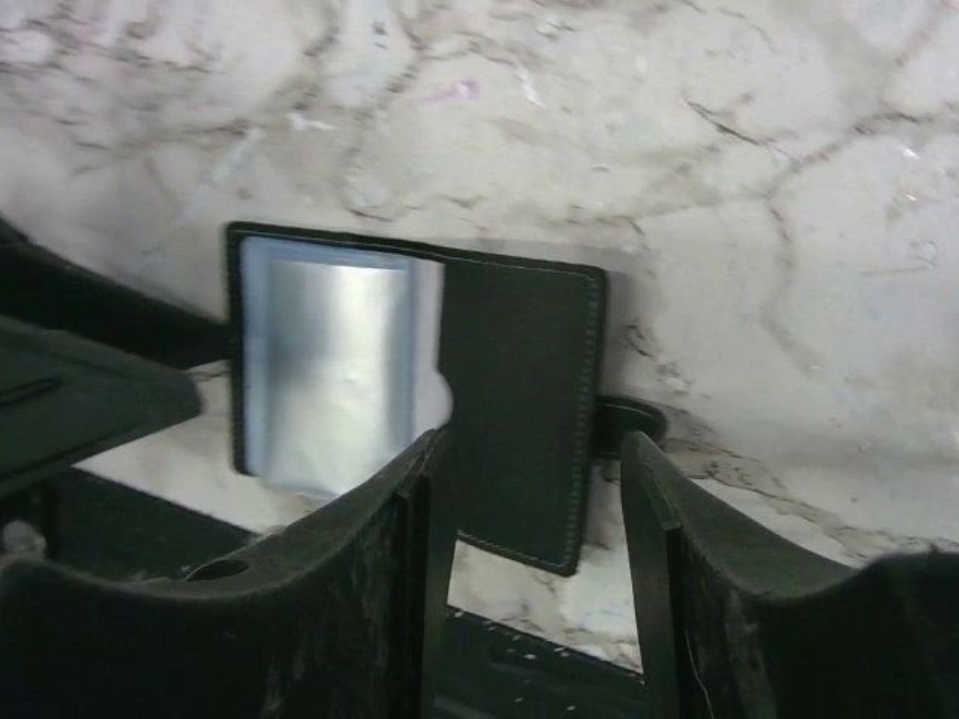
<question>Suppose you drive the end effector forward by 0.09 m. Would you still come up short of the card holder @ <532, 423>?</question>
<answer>No.</answer>
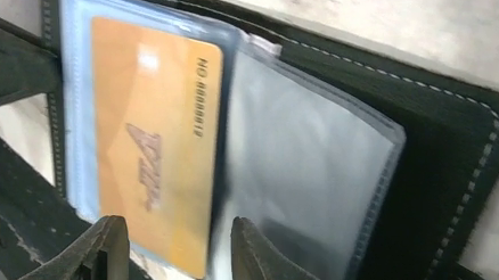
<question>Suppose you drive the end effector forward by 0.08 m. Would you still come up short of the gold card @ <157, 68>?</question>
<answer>No.</answer>
